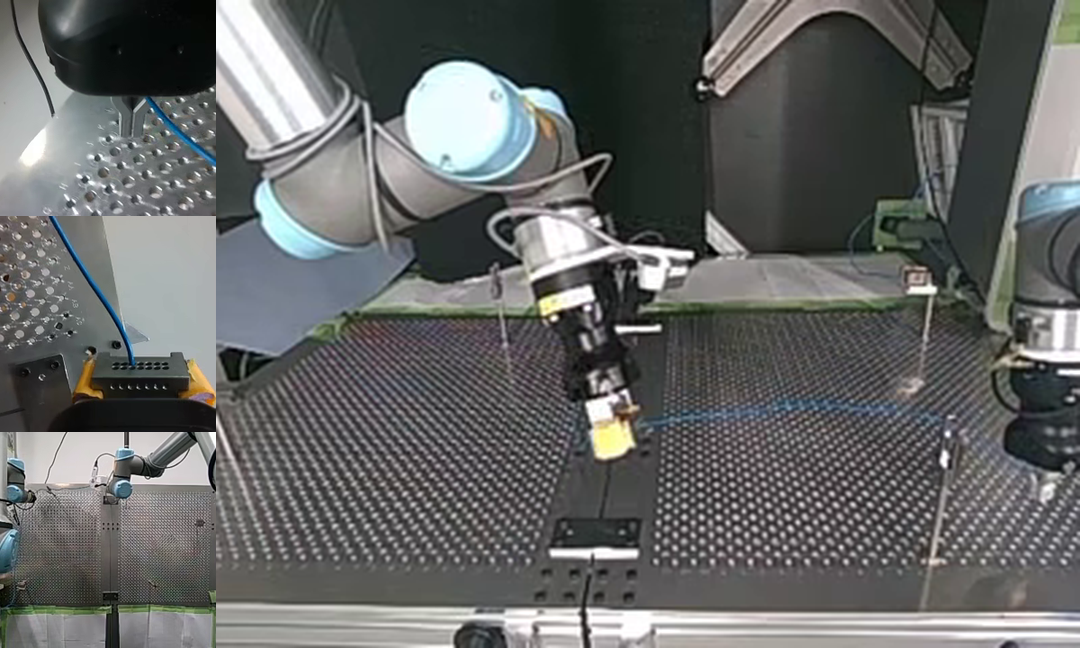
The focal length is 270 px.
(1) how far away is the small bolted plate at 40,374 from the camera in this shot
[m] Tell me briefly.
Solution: Roughly 0.298 m.
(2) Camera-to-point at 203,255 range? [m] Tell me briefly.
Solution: Approximately 0.364 m.
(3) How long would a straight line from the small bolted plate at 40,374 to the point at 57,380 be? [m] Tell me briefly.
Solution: Approximately 0.019 m.
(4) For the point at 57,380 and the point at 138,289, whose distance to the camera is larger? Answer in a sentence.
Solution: The point at 138,289 is the more distant one.
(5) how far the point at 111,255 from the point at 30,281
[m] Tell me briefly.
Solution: Around 0.104 m.
